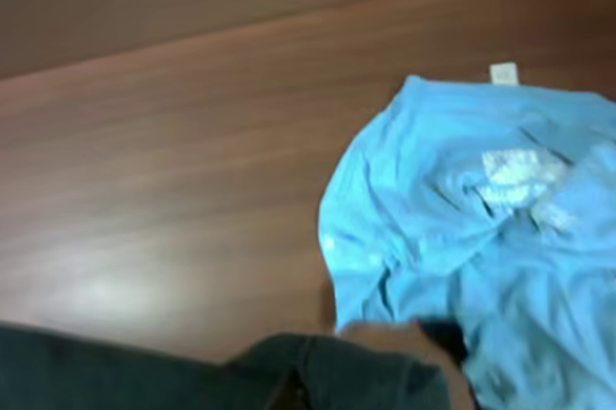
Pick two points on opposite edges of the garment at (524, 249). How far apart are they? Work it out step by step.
True span ≈ 32.1 cm
Edges: (475, 390), (579, 93)
Span in the image = √((579 - 475)² + (390 - 93)²) = 315 px
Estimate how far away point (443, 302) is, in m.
0.41
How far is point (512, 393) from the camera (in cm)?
38.0
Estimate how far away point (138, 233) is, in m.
0.48
